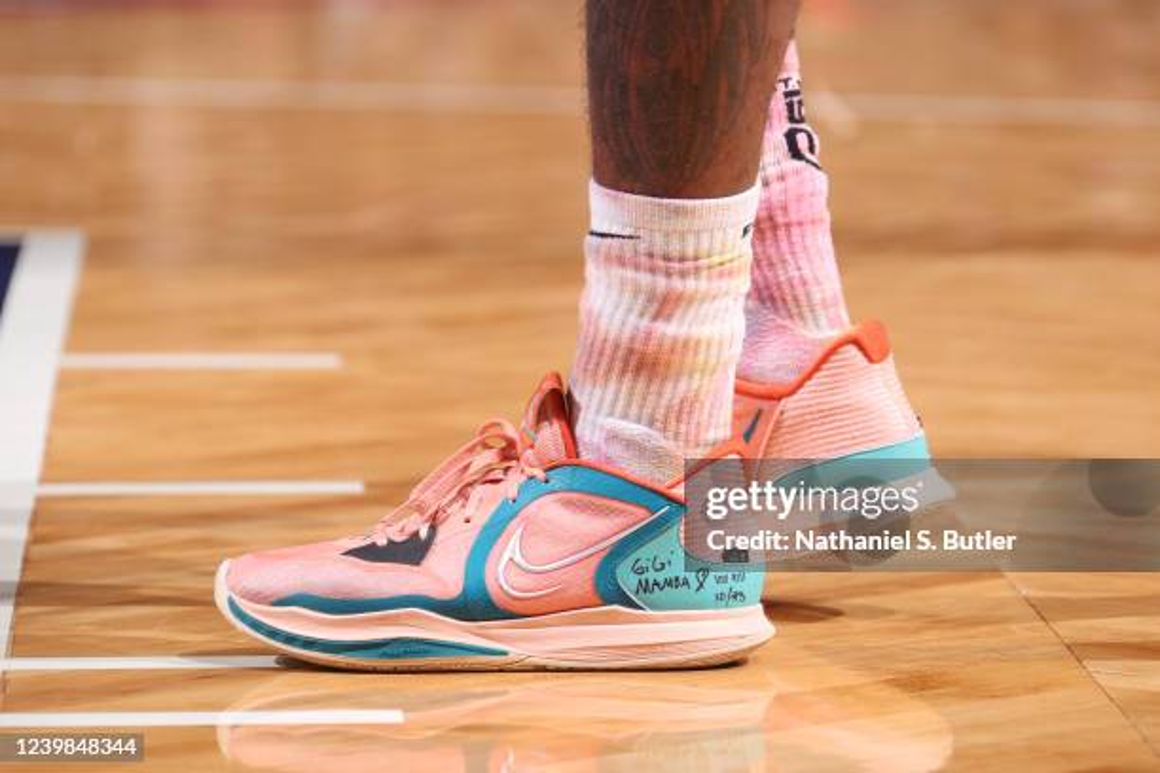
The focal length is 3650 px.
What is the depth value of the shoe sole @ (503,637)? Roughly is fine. roughly 2.0 m
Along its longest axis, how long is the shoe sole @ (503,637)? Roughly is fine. roughly 0.3 m
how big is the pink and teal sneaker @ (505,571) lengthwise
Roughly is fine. roughly 0.3 m
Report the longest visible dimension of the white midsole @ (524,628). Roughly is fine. roughly 0.3 m
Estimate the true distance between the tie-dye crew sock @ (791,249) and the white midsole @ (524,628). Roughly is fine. roughly 0.3 m
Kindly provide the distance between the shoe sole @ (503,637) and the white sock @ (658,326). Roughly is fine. roughly 0.2 m
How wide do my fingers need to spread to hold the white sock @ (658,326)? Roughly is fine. roughly 0.1 m
